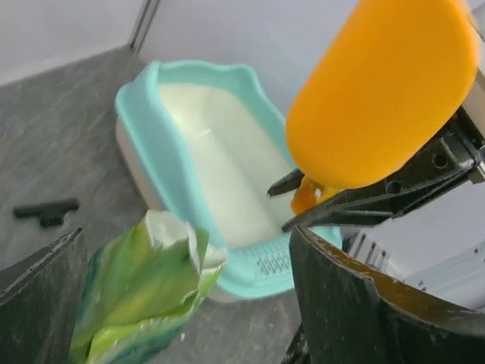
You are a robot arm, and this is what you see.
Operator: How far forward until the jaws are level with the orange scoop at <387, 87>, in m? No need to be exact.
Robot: 0.05 metres
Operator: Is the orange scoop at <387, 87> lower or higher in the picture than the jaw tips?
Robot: higher
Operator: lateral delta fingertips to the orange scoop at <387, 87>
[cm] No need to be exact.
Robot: 8 centimetres right
